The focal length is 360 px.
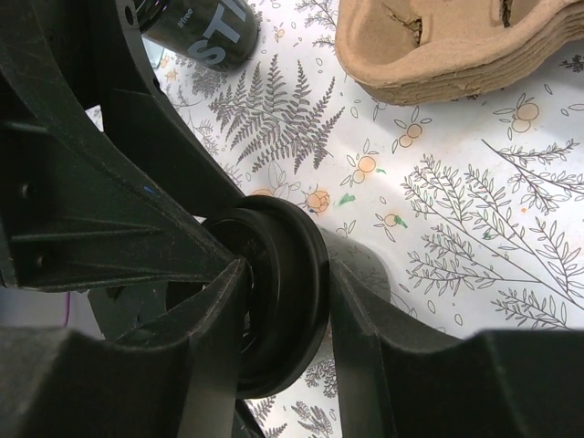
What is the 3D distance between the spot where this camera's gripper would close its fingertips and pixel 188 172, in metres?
0.077

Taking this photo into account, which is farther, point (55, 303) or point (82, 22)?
point (55, 303)

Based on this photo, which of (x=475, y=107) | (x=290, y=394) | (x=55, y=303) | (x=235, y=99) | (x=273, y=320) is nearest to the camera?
(x=273, y=320)

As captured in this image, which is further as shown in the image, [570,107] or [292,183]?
[292,183]

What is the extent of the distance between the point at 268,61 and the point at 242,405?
0.291 meters

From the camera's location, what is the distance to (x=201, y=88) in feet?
1.222

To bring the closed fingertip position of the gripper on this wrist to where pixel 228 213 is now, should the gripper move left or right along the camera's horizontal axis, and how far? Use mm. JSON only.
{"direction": "left", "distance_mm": 27}

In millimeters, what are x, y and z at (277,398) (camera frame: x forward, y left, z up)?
(259, 11, -127)

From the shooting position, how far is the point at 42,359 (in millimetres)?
32

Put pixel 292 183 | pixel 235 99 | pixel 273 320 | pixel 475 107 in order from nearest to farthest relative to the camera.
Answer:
1. pixel 273 320
2. pixel 475 107
3. pixel 292 183
4. pixel 235 99

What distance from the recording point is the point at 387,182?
0.234m

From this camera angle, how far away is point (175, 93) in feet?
1.316

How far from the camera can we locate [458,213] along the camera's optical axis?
0.672 ft

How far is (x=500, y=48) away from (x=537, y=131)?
0.225 feet

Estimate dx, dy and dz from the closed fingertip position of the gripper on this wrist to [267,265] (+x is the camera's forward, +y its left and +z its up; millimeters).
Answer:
(-8, 8, 2)

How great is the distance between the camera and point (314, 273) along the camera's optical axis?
0.459 feet

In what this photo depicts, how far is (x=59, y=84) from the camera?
11.2 cm

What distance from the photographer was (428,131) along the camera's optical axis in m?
0.223

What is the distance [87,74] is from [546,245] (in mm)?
232

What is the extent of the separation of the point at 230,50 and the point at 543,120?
244 millimetres

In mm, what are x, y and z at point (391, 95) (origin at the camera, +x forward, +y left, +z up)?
(182, -50, 65)

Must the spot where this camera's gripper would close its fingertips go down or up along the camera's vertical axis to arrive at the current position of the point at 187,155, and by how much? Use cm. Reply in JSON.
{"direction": "up", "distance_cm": 5.3}

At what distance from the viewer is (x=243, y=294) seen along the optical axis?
0.403 feet

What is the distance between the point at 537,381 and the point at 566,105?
206 mm

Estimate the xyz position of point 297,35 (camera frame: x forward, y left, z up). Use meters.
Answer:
(0.302, -0.005, 0.159)

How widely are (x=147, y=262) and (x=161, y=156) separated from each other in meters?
0.060
